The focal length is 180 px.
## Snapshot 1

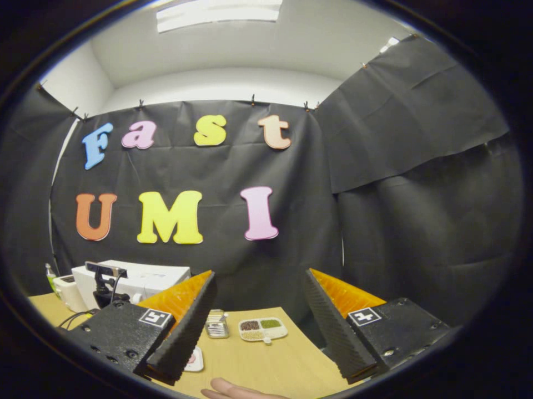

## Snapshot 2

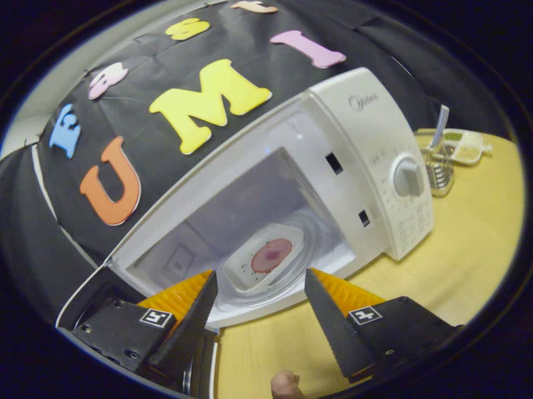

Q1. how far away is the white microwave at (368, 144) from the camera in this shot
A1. about 12.2 cm

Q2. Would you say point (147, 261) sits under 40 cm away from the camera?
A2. yes

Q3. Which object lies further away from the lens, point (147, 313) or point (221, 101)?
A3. point (221, 101)

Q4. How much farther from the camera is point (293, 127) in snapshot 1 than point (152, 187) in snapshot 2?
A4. 58.8 cm

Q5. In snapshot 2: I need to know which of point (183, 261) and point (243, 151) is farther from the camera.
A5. point (183, 261)

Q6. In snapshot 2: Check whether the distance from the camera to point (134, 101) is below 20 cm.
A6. no

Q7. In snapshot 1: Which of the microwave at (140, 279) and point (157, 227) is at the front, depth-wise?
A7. the microwave at (140, 279)

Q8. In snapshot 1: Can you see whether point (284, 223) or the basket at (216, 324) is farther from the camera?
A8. point (284, 223)

